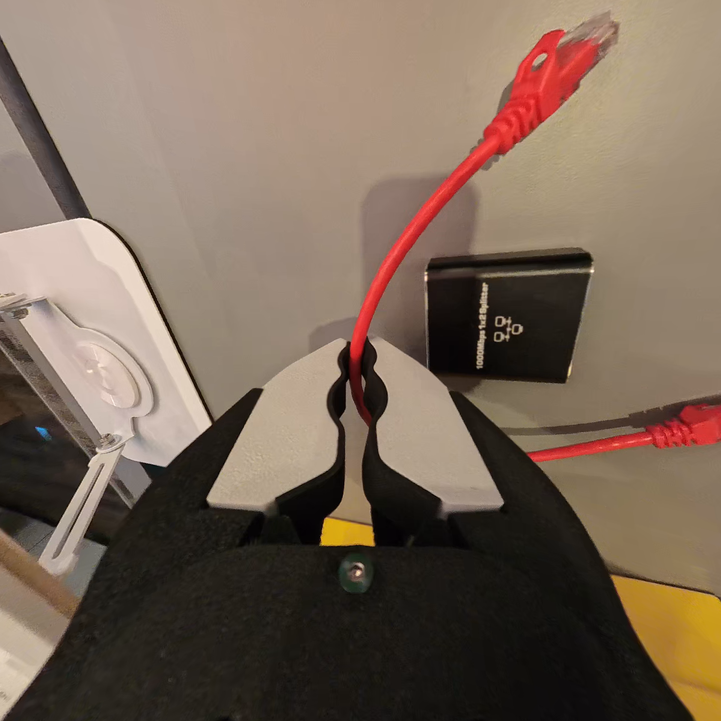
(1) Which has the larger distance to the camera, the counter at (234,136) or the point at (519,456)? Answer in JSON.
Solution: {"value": "counter at (234,136)"}
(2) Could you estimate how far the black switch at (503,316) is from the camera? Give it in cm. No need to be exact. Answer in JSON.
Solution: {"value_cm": 12}
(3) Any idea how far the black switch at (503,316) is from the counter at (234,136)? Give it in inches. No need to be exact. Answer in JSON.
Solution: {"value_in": 6}
